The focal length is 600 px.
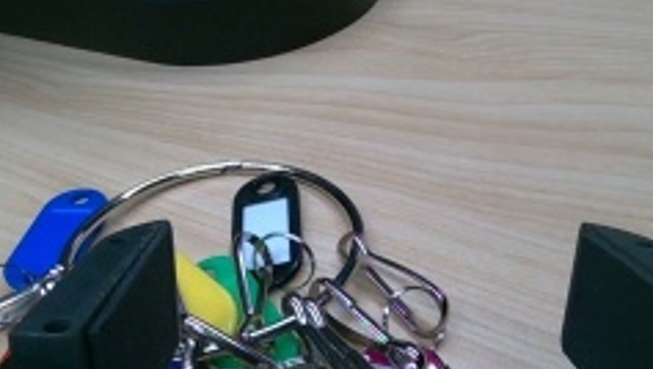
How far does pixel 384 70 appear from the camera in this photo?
24.8 cm

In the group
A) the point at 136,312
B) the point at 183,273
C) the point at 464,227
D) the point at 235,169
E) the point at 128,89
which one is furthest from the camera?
the point at 128,89

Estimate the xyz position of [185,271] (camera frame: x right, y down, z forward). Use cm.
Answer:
(-3.7, 2.3, 15.7)

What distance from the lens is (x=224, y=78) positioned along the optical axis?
25.5 centimetres

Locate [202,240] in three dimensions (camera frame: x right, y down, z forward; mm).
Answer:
(-38, 18, 183)

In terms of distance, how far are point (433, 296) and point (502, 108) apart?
9.9 cm

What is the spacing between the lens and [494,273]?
16.3 centimetres

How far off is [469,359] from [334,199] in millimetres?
69

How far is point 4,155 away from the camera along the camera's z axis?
0.229m

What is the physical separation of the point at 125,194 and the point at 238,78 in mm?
80

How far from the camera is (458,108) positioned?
0.733ft

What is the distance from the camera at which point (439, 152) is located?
205mm

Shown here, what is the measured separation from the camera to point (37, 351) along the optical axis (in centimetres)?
6.6

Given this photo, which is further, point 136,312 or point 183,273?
point 183,273

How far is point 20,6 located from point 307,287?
218 millimetres

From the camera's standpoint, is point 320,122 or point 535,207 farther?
point 320,122

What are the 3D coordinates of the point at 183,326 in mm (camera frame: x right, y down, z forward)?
(-33, 33, 135)

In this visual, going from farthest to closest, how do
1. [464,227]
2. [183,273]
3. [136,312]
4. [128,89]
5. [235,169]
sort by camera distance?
[128,89]
[235,169]
[464,227]
[183,273]
[136,312]

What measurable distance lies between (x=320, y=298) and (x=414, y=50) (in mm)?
143

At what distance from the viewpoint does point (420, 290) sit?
6.28 inches

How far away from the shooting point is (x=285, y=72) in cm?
25.4

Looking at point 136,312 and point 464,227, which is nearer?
point 136,312

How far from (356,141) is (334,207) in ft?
0.114
